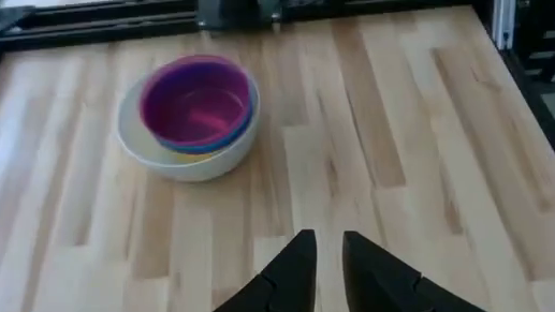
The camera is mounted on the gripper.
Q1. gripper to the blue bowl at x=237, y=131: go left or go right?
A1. left

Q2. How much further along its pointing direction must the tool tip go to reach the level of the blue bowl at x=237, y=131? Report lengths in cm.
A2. 26.7 centimeters

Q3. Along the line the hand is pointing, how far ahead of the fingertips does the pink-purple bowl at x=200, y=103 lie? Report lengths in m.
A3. 0.329 meters

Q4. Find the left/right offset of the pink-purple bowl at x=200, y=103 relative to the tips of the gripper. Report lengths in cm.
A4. 13.1 centimeters to the left

